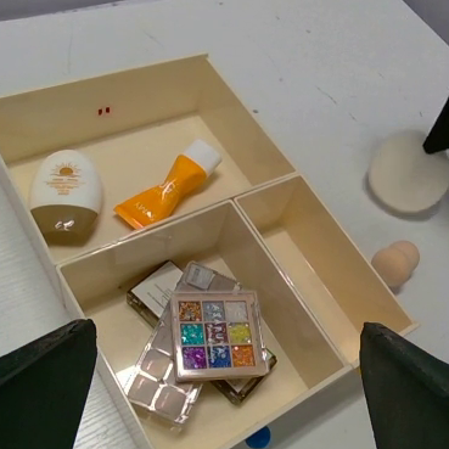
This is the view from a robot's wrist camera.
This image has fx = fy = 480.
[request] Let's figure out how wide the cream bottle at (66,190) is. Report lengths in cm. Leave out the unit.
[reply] 6.0
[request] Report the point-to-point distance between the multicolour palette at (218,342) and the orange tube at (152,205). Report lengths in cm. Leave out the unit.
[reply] 14.5
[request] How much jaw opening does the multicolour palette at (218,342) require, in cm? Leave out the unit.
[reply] 7.0
